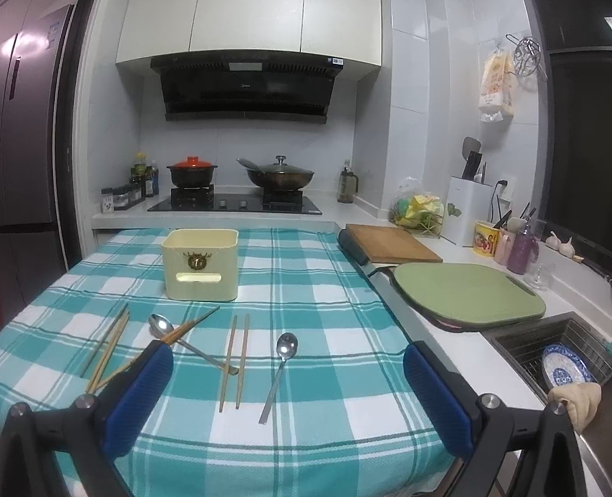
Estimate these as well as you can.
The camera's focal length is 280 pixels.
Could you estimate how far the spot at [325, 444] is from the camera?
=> 27.3 cm.
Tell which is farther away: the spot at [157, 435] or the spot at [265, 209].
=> The spot at [265, 209].
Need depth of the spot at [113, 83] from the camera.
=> 90.1 cm.
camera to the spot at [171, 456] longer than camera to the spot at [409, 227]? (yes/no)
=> No.
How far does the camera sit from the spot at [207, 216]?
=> 100.8 cm.
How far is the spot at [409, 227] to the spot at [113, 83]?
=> 147.8 cm.
